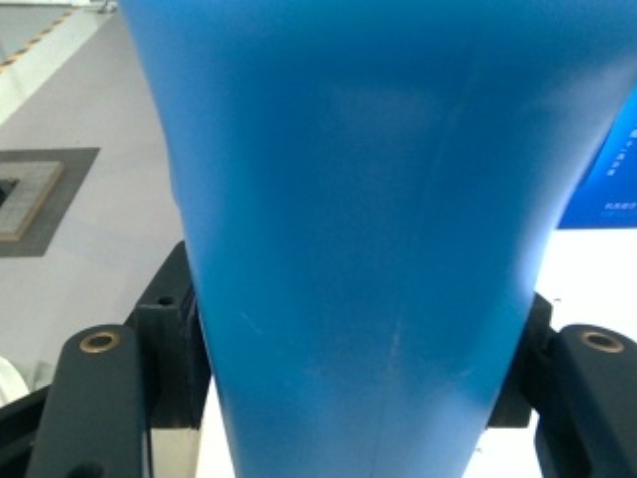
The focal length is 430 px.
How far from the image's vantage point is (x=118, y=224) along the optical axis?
3.233 ft

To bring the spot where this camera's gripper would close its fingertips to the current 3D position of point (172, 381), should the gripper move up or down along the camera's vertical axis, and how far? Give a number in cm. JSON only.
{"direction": "down", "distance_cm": 1.8}

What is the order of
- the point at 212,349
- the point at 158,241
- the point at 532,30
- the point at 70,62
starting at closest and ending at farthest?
the point at 532,30
the point at 212,349
the point at 158,241
the point at 70,62

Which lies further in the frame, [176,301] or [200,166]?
[176,301]

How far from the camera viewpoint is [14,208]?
37.43 inches

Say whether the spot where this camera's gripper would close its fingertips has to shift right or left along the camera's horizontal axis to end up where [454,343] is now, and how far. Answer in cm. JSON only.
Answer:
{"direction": "right", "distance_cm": 1.9}

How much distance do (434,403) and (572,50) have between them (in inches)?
1.96

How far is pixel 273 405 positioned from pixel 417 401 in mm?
22

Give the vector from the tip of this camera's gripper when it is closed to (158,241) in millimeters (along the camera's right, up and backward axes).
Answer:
(-363, -1, -840)

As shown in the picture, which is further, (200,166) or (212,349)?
(212,349)

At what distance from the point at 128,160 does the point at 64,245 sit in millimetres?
355

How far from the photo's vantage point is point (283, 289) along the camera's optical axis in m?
0.05

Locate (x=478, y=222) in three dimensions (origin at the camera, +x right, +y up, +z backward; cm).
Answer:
(1.7, 0.2, -4.9)

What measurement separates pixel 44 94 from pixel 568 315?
171.9 cm

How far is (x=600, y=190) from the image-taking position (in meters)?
0.38

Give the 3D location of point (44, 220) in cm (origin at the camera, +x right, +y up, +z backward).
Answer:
(-64.0, 4.4, -96.0)

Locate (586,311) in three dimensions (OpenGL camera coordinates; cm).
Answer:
(19.7, -5.4, -33.5)

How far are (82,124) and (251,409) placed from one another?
1502 millimetres

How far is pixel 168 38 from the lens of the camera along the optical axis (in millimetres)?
41

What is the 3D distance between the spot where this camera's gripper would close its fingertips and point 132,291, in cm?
82.9

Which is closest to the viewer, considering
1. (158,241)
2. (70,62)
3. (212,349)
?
(212,349)

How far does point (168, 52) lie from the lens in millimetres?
42

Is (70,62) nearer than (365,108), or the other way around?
(365,108)

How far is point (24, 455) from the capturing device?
5.9 cm

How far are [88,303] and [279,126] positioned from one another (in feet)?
2.96

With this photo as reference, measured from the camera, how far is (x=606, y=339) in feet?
0.24

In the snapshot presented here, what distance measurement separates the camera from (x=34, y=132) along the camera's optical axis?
1264 millimetres
